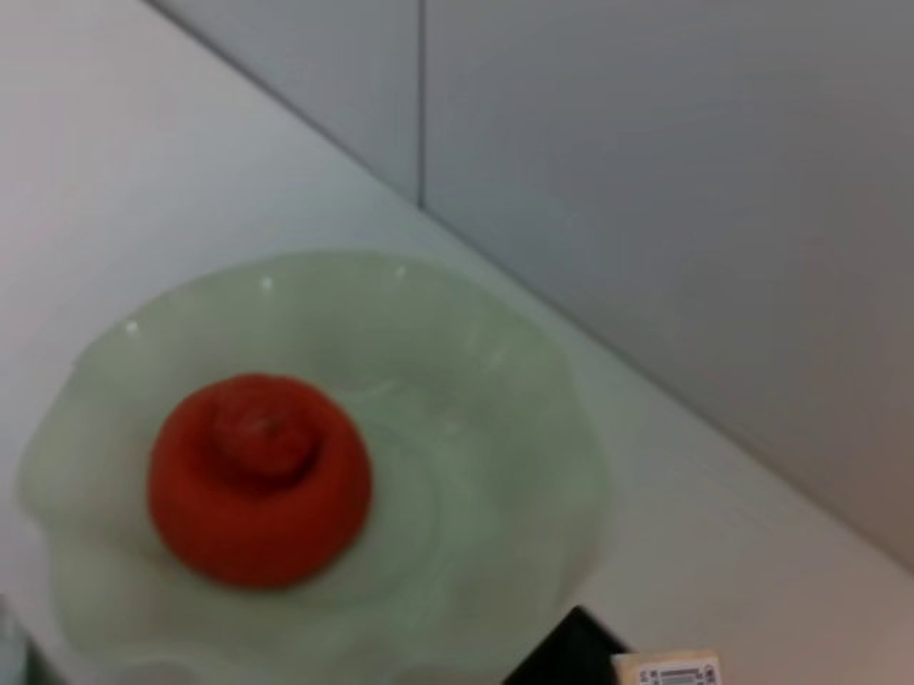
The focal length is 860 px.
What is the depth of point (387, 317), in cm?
40.5
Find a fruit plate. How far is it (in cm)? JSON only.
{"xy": [467, 557], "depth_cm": 36.1}
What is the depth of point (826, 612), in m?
0.354
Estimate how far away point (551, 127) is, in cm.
38.9
